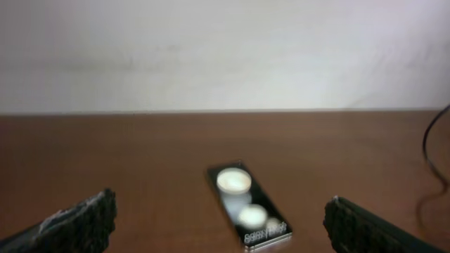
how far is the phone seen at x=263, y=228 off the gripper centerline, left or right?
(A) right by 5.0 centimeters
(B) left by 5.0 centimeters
A
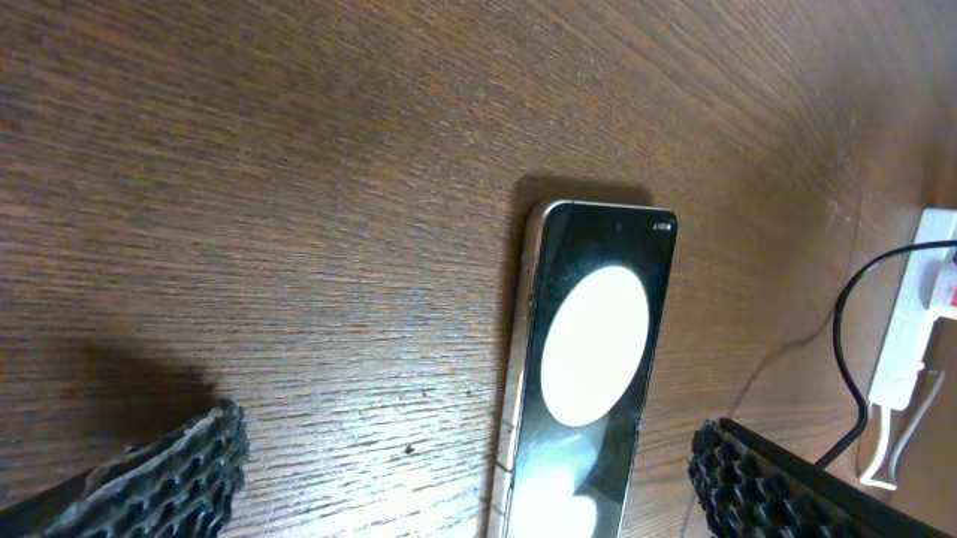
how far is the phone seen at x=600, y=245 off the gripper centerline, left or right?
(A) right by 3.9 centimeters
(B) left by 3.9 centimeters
A
